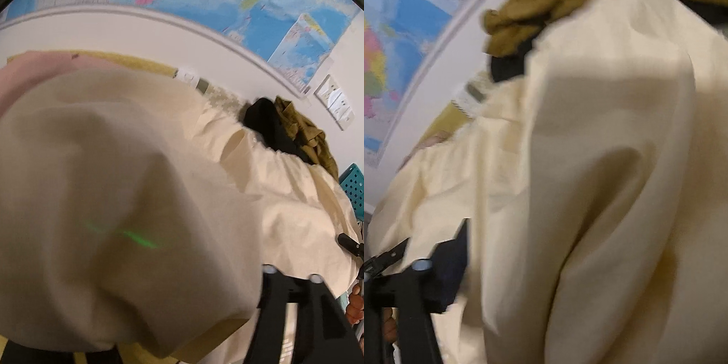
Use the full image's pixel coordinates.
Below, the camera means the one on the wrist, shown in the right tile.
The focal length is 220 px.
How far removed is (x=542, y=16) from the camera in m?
0.190

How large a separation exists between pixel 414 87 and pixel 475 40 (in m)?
0.194

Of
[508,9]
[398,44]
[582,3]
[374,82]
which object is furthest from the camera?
[374,82]

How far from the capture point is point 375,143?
57.1 centimetres

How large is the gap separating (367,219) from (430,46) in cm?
138.8

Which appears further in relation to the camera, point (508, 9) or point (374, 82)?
point (374, 82)

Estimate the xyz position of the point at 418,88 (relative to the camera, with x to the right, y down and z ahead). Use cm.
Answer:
(-28.4, -21.1, 40.0)

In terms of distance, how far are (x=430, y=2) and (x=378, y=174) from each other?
0.807 meters

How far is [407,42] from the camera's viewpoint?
294 mm

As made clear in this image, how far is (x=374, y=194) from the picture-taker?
0.957 m

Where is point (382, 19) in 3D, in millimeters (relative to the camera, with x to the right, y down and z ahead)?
(-298, -305, 235)

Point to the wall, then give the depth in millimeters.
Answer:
[440, 65], 356 millimeters

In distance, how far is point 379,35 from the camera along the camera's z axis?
26.3 centimetres

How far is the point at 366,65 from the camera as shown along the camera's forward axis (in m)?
0.316

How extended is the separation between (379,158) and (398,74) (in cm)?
45.2

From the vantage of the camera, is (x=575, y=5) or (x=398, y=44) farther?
(x=398, y=44)

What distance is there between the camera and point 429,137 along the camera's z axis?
0.527 m

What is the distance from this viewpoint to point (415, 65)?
1.130 ft
